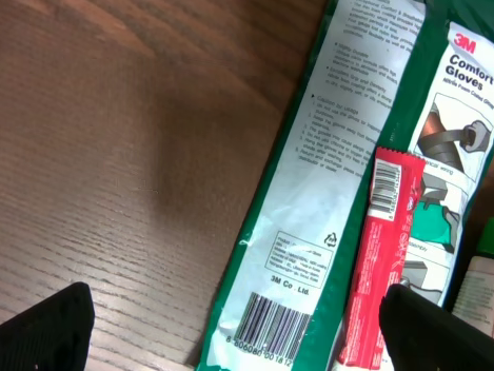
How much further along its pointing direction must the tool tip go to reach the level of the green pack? 139 mm in the pointing direction.
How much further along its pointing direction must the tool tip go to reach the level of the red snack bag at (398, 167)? 109 mm in the pointing direction.
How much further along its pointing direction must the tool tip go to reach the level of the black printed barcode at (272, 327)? 65 mm in the pointing direction.
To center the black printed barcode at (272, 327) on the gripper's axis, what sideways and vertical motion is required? 22 mm right and 86 mm down in the gripper's own frame.
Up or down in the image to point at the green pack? In the picture, up.
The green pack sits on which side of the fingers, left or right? Right for the green pack.
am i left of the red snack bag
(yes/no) Yes
